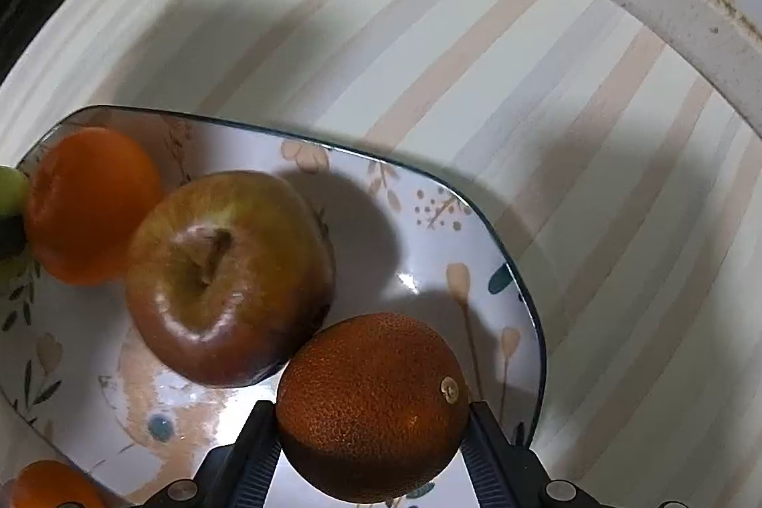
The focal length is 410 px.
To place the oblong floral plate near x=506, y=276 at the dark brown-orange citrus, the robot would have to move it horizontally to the left in the image.
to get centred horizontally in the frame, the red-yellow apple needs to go right.
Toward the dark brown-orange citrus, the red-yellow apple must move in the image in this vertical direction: down.
